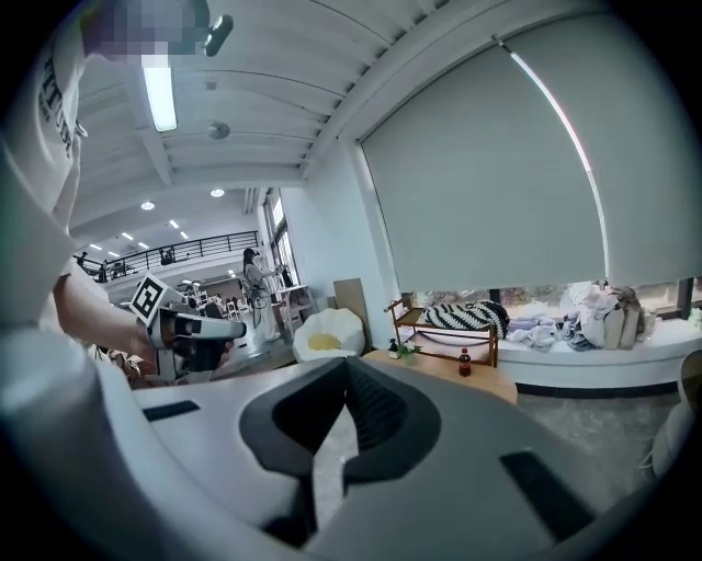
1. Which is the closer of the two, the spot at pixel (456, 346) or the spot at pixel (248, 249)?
I'd say the spot at pixel (456, 346).
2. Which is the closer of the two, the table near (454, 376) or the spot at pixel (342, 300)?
I'd say the table near (454, 376).
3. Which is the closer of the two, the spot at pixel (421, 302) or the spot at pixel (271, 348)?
I'd say the spot at pixel (421, 302).
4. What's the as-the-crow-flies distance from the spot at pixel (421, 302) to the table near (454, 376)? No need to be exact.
Just about 1.1m.
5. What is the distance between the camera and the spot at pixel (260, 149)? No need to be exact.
Estimated at 1.7m.
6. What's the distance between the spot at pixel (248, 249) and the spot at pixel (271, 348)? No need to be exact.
I'd say 1.6m.
